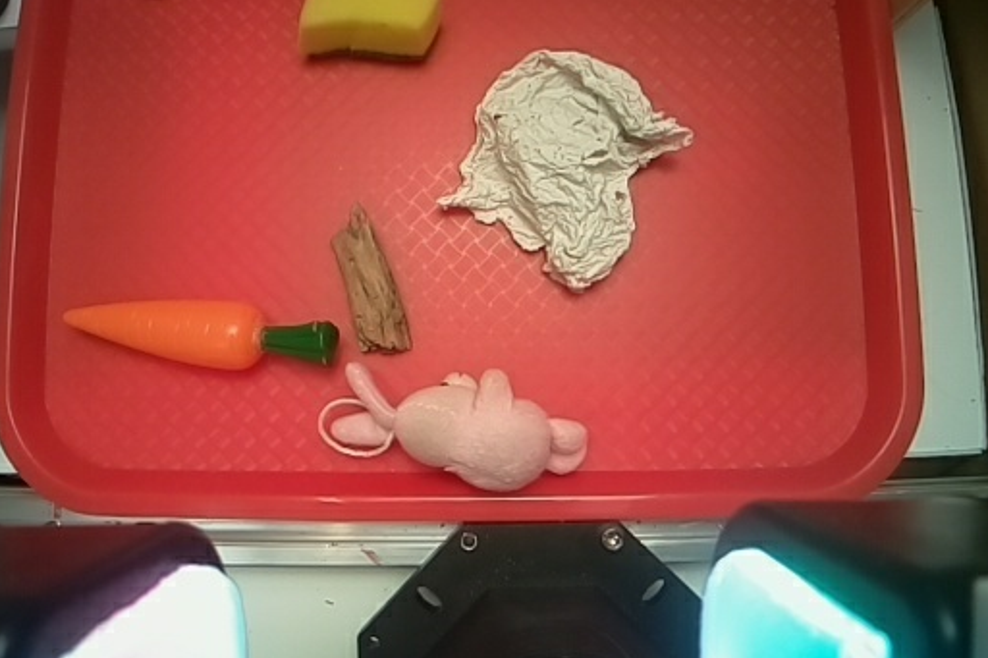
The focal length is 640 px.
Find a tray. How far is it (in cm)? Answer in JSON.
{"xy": [190, 161], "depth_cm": 29.3}
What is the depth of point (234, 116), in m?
0.294
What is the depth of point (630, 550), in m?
0.250
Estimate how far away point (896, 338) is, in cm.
26.6
